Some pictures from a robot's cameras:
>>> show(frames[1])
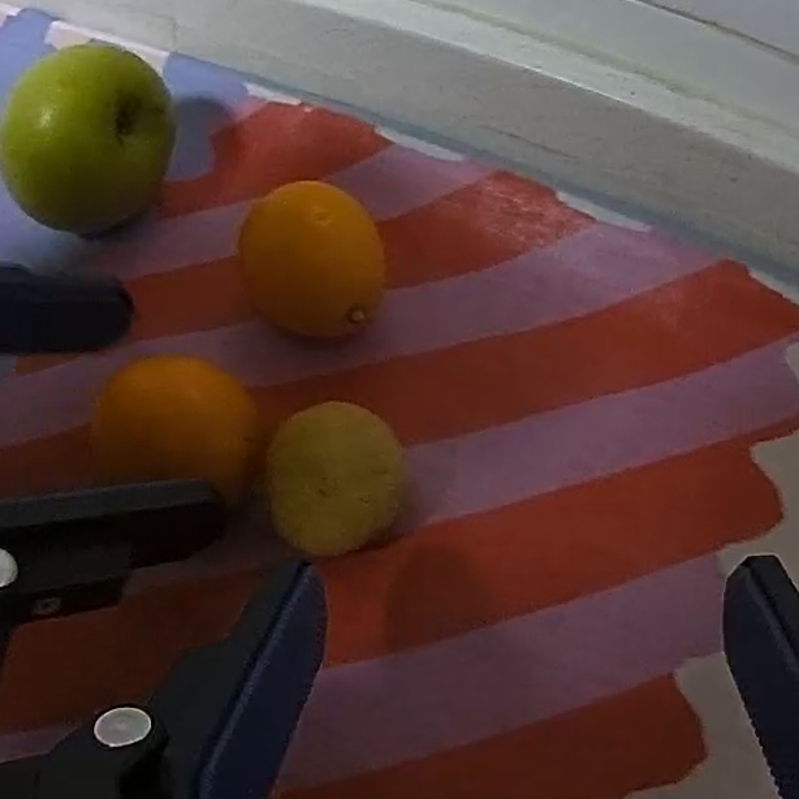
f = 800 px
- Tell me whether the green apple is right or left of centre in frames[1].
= left
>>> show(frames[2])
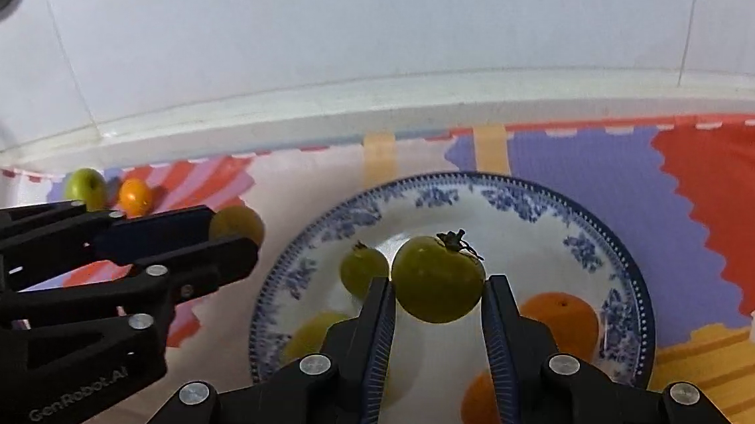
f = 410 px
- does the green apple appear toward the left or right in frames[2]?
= left
